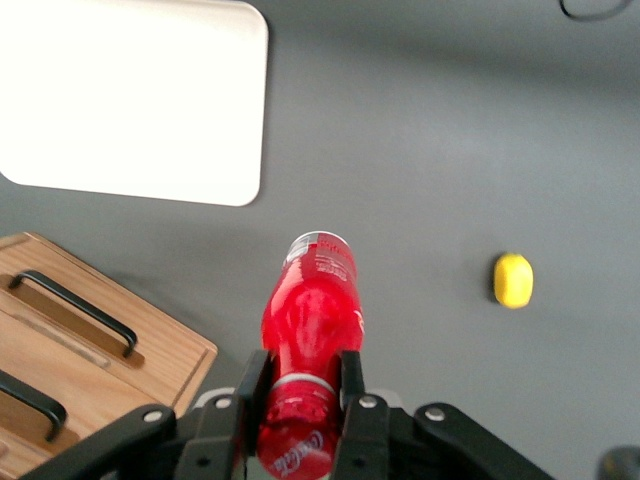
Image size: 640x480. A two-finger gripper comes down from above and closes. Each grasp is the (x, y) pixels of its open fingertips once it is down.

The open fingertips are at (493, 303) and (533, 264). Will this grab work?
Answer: Yes

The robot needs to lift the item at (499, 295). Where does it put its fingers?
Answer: [[486, 279], [534, 275]]

